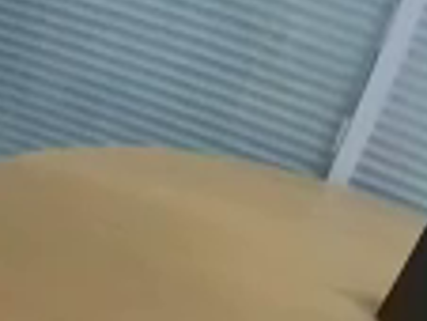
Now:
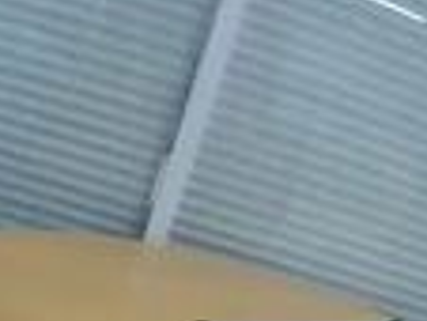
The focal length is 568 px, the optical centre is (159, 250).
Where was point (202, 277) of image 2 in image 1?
[388, 214]
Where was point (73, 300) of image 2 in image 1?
[274, 221]
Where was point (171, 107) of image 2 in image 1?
[355, 63]
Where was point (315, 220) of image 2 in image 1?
out of view
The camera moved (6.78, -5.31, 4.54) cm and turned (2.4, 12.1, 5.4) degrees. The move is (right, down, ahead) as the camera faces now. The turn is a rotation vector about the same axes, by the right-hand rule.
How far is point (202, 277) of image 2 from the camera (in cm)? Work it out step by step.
In image 1: (388, 214)
Lens distortion: too large to triangulate
Depth by eye ≈ 65.8 cm
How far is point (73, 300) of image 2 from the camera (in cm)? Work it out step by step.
In image 1: (274, 221)
Lens distortion: small
Corrected for the turn = (274, 221) rotated by (-2.4, -12.1, -5.4) degrees = (151, 240)
Parallax in x = 151 - 73 = 78 px
Pixels from centre = 151 - 159 = -8 px
Depth = (focal length · move right - pixels from centre · move ahead) / parallax = (568 · 6.78 - (-8) · 4.54) / 78 = (3851.04 - (-36.32)) / 78 = 3887.36 / 78 = 49.8 cm
